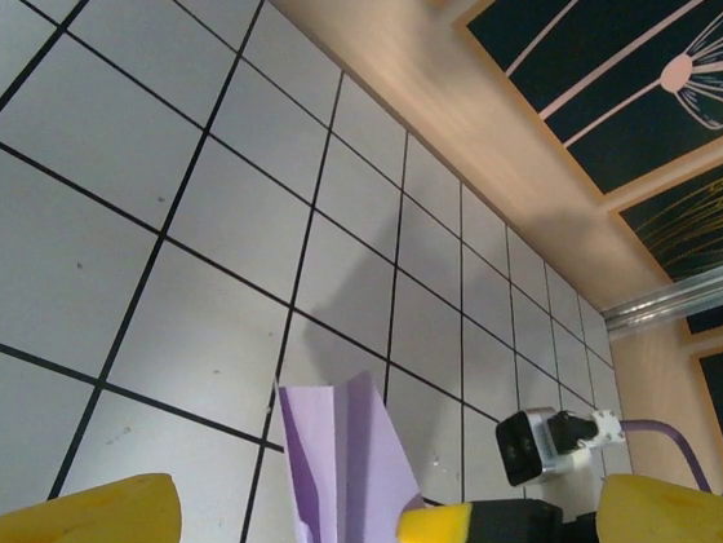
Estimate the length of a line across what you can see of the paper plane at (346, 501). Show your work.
True size: about 6.6 cm
Edges: (294, 508), (420, 492)
Apparent size = sqrt((420 - 294)^2 + (508 - 492)^2) = 127 px
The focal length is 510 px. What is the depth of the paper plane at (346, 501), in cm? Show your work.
Depth = focal length * true size / apparent size = 510 * 6.6 / 127 = 26.5 cm
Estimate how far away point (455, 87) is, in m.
0.57
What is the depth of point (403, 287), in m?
0.47
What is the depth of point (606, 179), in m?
0.67
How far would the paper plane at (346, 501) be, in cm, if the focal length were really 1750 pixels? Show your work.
Depth = focal length * true size / apparent size = 1750 * 6.6 / 127 = 90.9 cm
